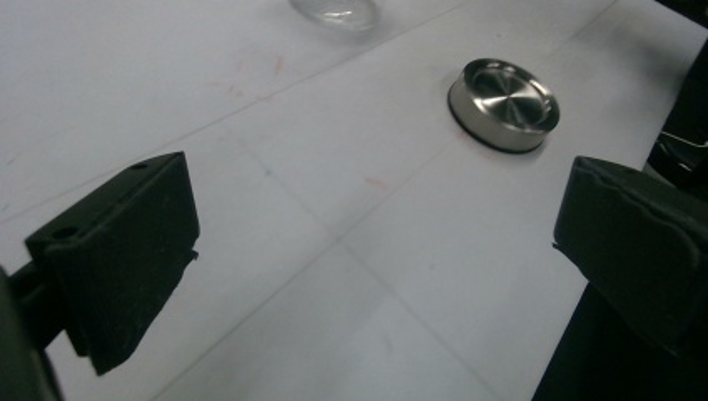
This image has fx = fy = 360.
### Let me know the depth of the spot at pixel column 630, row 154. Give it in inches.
About 10.7 inches.

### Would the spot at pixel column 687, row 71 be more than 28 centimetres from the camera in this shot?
yes

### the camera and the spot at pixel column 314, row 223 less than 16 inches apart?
yes

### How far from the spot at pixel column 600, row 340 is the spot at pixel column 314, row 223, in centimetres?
Roughly 15.3 centimetres.

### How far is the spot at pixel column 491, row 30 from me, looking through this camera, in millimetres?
322 millimetres or so.

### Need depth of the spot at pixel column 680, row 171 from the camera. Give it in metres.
Roughly 0.270 metres.

